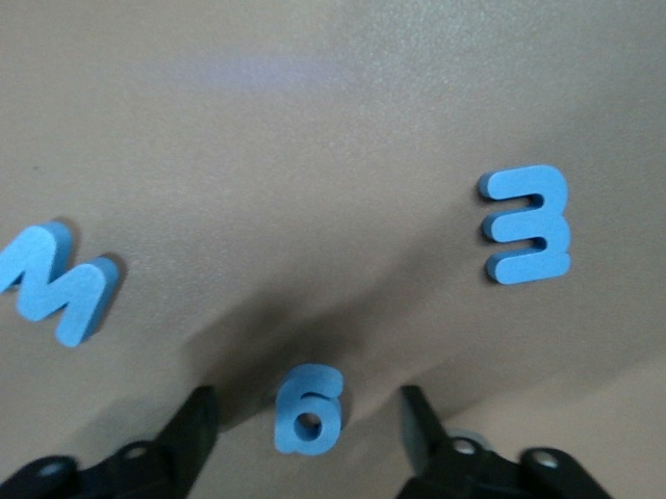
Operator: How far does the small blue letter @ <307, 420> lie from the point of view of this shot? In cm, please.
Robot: 15 cm
